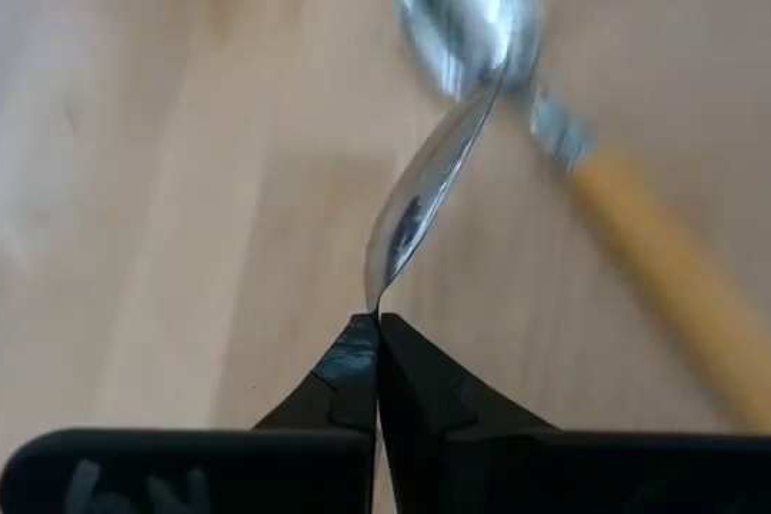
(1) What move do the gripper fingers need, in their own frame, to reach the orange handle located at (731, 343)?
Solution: right by 8.7 cm / down by 0.1 cm / forward by 0.1 cm
